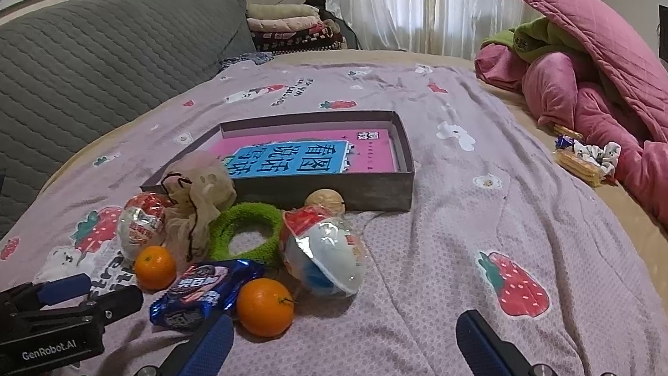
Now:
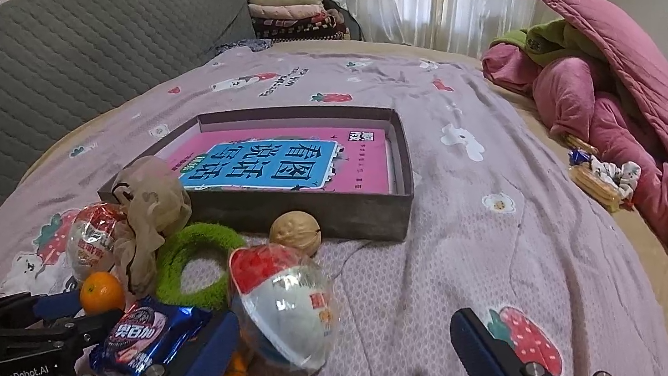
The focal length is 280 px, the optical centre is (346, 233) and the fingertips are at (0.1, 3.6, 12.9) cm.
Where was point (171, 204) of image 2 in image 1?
[223, 186]
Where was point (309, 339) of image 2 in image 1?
[346, 267]
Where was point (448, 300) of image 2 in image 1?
[447, 248]
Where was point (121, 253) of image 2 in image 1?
[176, 228]
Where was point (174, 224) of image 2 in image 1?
[223, 203]
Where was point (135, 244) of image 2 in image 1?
[196, 216]
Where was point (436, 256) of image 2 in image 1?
[436, 219]
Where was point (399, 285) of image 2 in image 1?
[408, 240]
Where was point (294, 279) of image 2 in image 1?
[333, 225]
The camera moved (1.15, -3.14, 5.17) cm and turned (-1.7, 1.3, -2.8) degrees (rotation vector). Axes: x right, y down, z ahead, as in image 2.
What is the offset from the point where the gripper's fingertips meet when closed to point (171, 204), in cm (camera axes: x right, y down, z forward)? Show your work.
Same point in image 1: (223, 186)
Lens distortion: too large to triangulate
Estimated depth ≈ 15.6 cm
Right of the camera ≈ -11.3 cm
Down from the camera ≈ -1.9 cm
Offset = (right, down, depth) - fingertips = (-11.3, -1.9, 15.6) - (0.1, 3.6, 12.9) = (-11.4, -5.5, 2.7) cm
Would the fingertips close on that exact spot? no
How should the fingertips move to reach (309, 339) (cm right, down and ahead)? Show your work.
Same point in image 1: (346, 267)
Lens distortion: small
Without the rotation = (346, 267) rotated by (1.7, -1.3, 2.8) degrees = (338, 258)
Parallax in y = 258 - 339 = -81 px
Pixels from centre = 258 - 233 = 25 px
Depth = (focal length * move down - pixels from centre * move ahead) / parallax = (280 * (-3.14) - 25 * 5.17) / (-81) = (-879.2 - 129.25) / (-81) = -1008.45 / (-81) = 12.5 cm
Right of the camera ≈ -1.7 cm
Down from the camera ≈ 5.0 cm
Offset = (right, down, depth) - fingertips = (-1.7, 5.0, 12.5) - (0.1, 3.6, 12.9) = (-1.8, 1.4, -0.4) cm
Would the fingertips close on that exact spot? maybe
